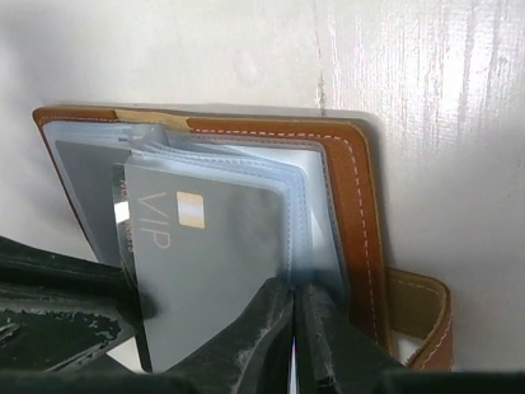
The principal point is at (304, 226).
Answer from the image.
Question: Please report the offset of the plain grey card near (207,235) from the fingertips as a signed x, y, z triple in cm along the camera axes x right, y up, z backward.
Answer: (-2.7, 1.6, -0.4)

